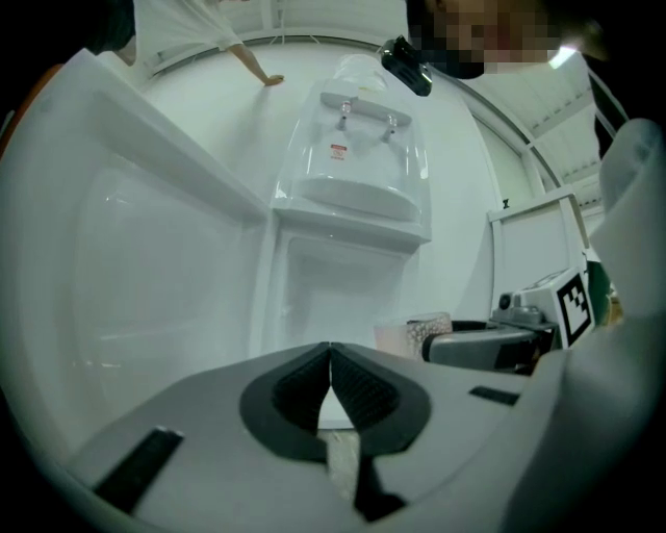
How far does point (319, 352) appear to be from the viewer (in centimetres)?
9.5

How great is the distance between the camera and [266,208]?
0.22 metres

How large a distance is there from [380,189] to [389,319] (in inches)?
9.64

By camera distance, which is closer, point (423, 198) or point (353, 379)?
point (353, 379)

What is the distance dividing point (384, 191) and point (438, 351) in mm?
225

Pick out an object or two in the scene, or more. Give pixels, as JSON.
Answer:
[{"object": "cup", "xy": [399, 337]}]

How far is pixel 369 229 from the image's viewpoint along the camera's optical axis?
0.860 feet

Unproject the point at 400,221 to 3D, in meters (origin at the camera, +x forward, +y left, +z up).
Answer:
(0.252, -0.115, 0.077)

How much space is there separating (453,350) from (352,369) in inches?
2.84

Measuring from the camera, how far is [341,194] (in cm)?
22.9

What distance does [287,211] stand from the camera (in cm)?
23.7

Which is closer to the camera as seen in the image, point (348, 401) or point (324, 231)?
point (348, 401)

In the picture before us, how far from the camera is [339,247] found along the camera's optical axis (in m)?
0.29

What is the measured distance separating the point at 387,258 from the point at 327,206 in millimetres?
156

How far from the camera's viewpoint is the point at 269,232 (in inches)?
9.25

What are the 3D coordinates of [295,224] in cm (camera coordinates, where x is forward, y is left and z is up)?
(26.7, 6.7, 7.3)

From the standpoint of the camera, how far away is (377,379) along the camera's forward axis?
0.06 metres
